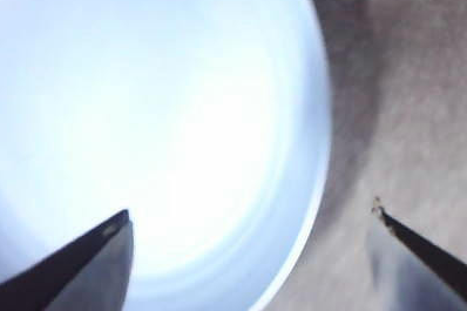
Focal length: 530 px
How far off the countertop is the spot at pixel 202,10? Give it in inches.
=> 0.0
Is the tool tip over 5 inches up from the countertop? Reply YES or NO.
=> NO
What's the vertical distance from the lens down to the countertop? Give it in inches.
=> 7.3
